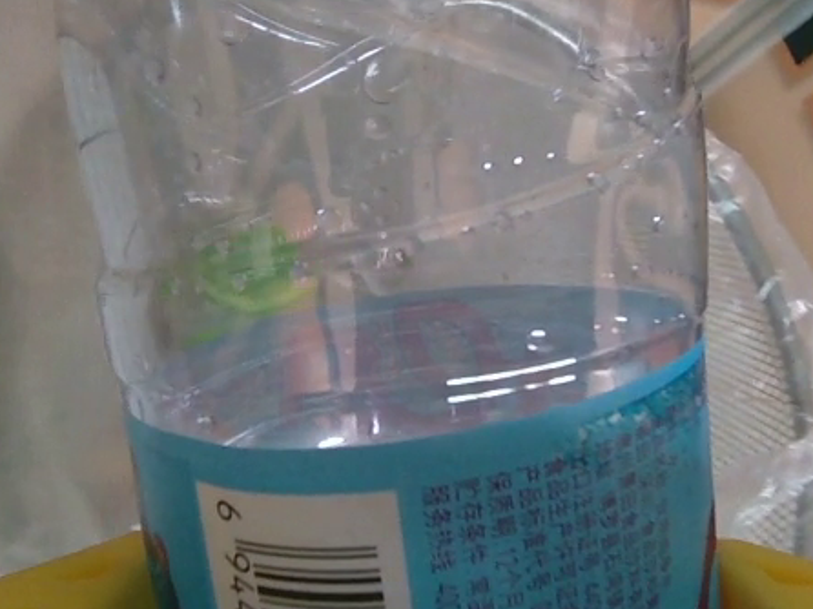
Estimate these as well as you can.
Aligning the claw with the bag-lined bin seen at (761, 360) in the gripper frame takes 121 mm right and 64 mm down.
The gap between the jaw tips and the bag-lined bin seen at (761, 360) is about 213 mm.
